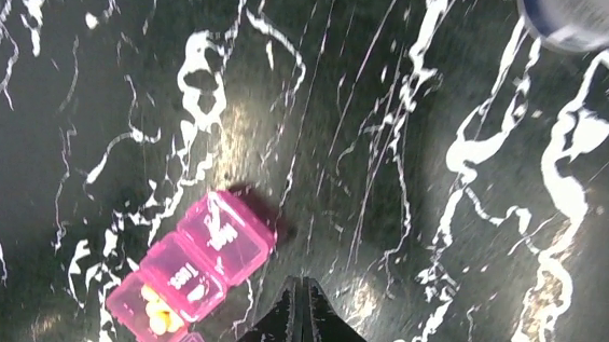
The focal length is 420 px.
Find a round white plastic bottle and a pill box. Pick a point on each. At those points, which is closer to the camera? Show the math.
Round white plastic bottle: pixel (584, 3), depth ≈ 12.7 cm
Pill box: pixel (234, 242), depth ≈ 18.8 cm
Comparison: 12.7 < 18.8
Closer to the camera: round white plastic bottle
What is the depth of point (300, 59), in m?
0.189
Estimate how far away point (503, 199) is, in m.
0.187
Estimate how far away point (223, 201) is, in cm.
18.6
